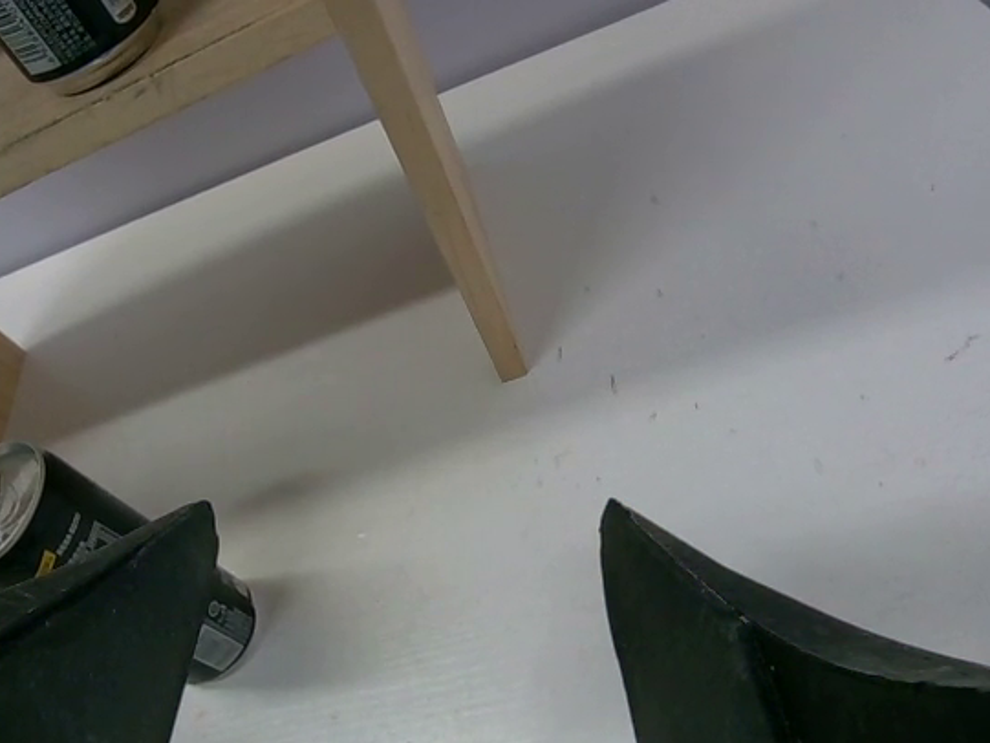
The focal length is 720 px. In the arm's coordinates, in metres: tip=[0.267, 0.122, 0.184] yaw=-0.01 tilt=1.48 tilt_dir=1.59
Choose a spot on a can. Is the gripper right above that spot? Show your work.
Can: at (19, 513)
Where the gripper would land: (589, 717)
Error right in the picture ≈ -0.162 m
Error up in the picture ≈ 0.049 m
Picture right, in the arm's axes = (cos(yaw), sin(yaw)) = (cos(-0.01), sin(-0.01)) = (1.000, -0.010)
Picture up, in the arm's axes = (-sin(yaw), cos(yaw)) = (0.010, 1.000)
Move = error right × picture right + error up × picture up = -0.162 × (1.000, -0.010) + 0.049 × (0.010, 1.000) = (-0.162, 0.051) m
New position = tip + move = (0.267, 0.122) + (-0.162, 0.051) = (0.105, 0.173) m
Length of the move = √((-0.162)² + 0.051²) = 0.170 m
Lined up (within 0.02 m)? 0.170 ≥ 0.02, so no
